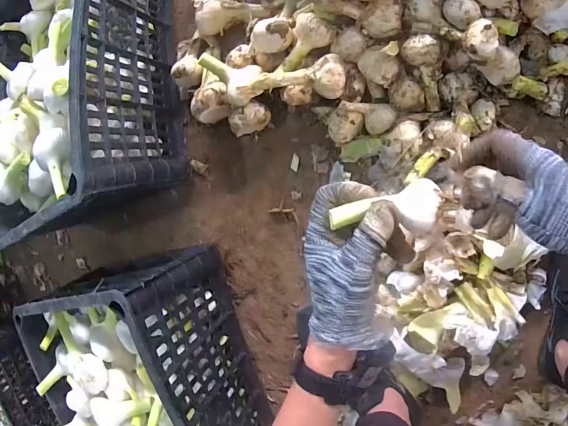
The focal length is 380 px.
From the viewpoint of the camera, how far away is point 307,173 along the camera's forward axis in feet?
1.685

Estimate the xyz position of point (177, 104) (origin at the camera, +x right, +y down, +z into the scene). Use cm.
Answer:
(-17.3, -16.3, 55.1)

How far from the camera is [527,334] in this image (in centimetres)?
45.6

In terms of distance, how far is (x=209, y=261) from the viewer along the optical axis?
553 mm

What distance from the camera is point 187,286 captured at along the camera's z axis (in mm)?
495

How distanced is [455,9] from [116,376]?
60.5cm

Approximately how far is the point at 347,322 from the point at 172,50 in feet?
1.625

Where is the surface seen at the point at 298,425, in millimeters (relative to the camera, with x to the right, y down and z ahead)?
(1, 181, 293)

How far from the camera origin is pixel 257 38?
0.429 meters

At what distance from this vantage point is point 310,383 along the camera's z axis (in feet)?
0.990

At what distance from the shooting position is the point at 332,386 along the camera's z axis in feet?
0.988

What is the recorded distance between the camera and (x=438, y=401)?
51.5 centimetres

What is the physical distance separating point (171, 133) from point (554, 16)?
0.529 meters

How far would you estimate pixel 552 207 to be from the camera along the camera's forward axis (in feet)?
0.674

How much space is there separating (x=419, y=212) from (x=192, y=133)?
40.4 centimetres

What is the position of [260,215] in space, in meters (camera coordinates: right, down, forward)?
(-0.034, 0.003, 0.547)

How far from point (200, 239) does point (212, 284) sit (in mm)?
75
